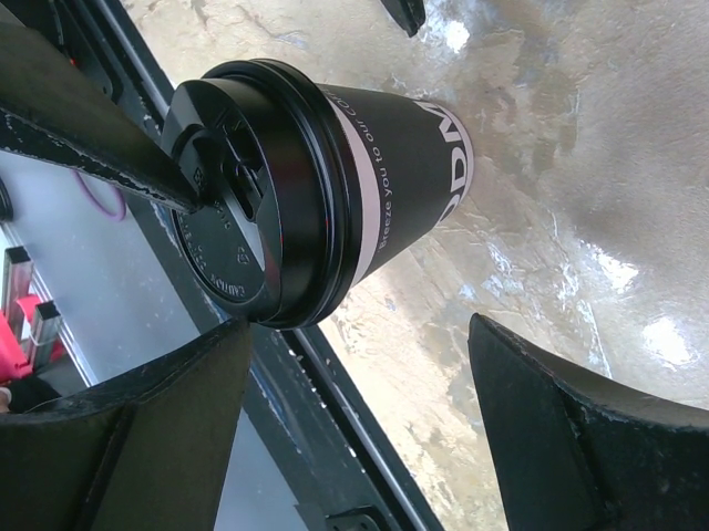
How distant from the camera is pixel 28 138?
10.0 centimetres

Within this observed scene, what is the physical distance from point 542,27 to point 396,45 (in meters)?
0.071

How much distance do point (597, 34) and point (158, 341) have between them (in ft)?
1.599

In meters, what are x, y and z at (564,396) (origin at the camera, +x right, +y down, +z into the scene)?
(0.037, 0.023, 0.079)

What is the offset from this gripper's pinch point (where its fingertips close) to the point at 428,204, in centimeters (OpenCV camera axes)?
(2.6, -4.4, 1.9)

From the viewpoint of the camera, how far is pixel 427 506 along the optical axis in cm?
30.9

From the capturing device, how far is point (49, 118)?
101mm

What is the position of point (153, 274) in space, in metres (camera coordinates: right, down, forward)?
(-0.217, 0.003, 0.448)

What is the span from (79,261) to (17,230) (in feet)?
0.786

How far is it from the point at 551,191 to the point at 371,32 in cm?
12.1

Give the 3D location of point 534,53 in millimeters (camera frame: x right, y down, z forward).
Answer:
(71, -90, 178)

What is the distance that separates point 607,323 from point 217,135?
0.177 meters

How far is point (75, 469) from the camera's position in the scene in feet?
0.193

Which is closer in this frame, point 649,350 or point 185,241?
point 185,241

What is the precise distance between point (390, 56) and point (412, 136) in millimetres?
84

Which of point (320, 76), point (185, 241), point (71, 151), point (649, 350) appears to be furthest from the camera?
point (320, 76)

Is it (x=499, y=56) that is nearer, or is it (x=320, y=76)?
(x=499, y=56)

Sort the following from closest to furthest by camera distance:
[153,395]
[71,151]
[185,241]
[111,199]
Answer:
[153,395] → [71,151] → [185,241] → [111,199]

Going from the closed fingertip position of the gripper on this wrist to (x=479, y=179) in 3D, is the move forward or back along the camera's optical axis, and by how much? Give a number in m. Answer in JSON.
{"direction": "forward", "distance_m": 0.060}

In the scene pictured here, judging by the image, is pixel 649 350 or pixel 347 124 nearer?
pixel 347 124

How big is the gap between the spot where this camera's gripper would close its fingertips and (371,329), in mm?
139

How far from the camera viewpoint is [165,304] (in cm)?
45.2

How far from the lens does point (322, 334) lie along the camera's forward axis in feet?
1.055

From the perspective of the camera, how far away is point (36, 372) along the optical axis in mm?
869

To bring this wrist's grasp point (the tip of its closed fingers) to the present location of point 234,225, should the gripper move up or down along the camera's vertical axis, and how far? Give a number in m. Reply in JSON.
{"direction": "up", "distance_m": 0.033}

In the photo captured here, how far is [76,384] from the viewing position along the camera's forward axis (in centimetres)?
82.9

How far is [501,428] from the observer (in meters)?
0.114
